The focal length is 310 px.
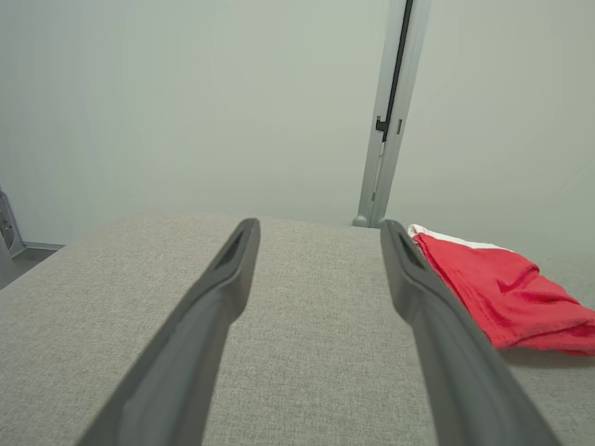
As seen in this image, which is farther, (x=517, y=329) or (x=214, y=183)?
(x=214, y=183)

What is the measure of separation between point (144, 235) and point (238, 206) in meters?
0.41

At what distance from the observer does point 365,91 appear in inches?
26.83

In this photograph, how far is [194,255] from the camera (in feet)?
1.24

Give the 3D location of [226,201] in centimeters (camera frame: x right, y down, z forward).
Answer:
(-19.0, -6.0, 82.1)

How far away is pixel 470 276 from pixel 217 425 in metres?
0.25

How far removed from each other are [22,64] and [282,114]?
2.044 feet

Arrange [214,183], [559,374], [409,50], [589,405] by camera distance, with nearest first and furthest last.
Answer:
[589,405] < [559,374] < [409,50] < [214,183]

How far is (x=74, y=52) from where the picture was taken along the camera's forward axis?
26.61 inches

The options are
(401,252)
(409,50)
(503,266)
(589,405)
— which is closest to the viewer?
(401,252)

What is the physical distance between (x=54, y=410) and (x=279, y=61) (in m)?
0.68

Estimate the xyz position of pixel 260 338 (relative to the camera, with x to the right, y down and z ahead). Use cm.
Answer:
(-3.3, 10.1, 27.0)

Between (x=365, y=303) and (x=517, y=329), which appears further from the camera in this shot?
(x=365, y=303)

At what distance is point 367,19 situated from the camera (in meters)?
0.62

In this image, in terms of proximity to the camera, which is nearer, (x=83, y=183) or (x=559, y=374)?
(x=559, y=374)

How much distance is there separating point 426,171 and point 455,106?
0.539ft

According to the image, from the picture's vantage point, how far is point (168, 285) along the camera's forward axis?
329 millimetres

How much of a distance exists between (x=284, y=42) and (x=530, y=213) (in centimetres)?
76.5

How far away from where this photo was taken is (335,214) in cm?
82.4

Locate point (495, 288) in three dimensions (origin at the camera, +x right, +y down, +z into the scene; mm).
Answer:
(182, 61, 269)

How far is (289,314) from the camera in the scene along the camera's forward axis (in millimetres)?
296

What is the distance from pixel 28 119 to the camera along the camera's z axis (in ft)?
2.45

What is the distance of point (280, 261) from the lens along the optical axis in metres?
0.37
